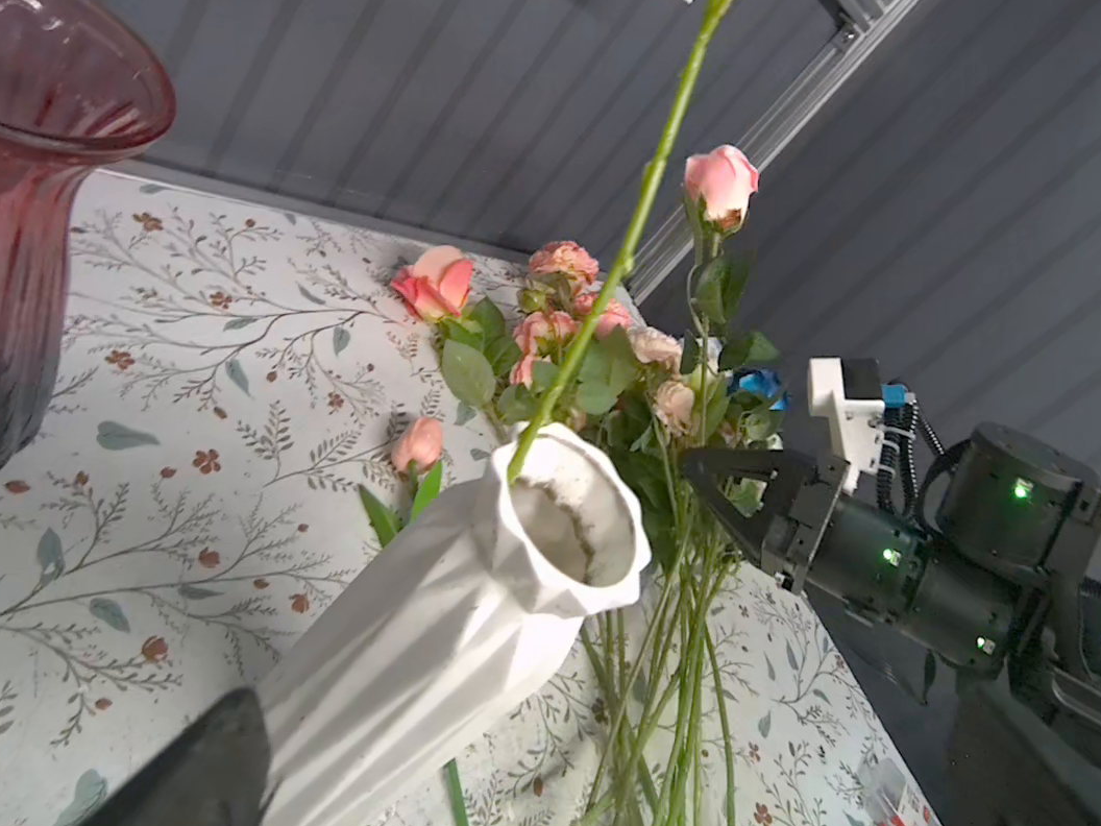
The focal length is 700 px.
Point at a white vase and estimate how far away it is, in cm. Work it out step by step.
Location: (451, 629)
Edges: (356, 577), (493, 724)
Size in the image = √((493 - 356)² + (724 - 577)²) = 201 px
Actual size ≈ 7.3 cm
Distance = focal length · actual size / size in the image = 700 · 7.3 / 201 = 25.4 cm
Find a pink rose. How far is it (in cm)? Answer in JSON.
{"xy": [723, 177], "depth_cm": 49.0}
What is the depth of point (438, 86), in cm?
66.1
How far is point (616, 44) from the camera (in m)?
0.72
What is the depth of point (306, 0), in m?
0.55
